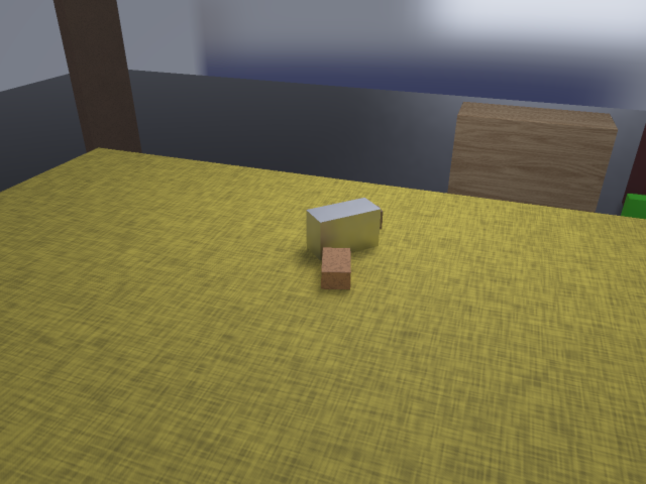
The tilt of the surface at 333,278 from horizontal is 90 deg.
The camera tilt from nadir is 61 deg.
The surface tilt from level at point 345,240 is 90 deg.
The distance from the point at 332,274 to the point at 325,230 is 0.11 meters.
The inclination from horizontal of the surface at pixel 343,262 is 0 deg.
